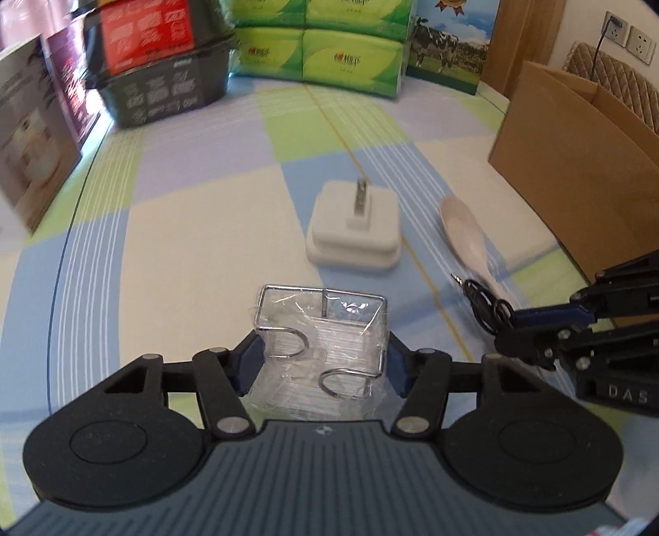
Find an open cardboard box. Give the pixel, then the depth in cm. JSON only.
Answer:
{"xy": [576, 173], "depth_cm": 19.2}

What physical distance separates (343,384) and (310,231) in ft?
0.35

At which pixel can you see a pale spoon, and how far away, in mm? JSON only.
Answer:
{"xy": [465, 239], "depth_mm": 222}

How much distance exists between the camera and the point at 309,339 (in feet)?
0.44

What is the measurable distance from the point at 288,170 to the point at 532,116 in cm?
24.0

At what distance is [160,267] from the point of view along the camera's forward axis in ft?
0.67

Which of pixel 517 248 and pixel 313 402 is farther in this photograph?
pixel 517 248

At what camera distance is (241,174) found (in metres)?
0.26

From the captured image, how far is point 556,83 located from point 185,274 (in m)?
0.34

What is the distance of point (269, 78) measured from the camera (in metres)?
0.40

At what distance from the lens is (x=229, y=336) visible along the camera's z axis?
0.587 feet

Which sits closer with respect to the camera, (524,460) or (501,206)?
(524,460)

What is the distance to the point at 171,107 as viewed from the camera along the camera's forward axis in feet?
1.04

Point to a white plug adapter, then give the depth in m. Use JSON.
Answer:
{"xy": [354, 230], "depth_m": 0.193}

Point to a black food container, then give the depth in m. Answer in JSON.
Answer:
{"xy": [165, 82], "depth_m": 0.281}

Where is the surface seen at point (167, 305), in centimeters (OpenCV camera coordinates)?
(-10.6, 2.9, 18.7)

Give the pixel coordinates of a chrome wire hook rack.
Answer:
(325, 326)

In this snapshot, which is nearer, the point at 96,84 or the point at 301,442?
the point at 301,442

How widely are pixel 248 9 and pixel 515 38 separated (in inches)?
26.39

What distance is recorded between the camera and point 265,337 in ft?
0.45

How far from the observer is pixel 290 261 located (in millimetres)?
213

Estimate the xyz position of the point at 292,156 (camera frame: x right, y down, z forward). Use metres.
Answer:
(-0.030, -0.101, 0.281)
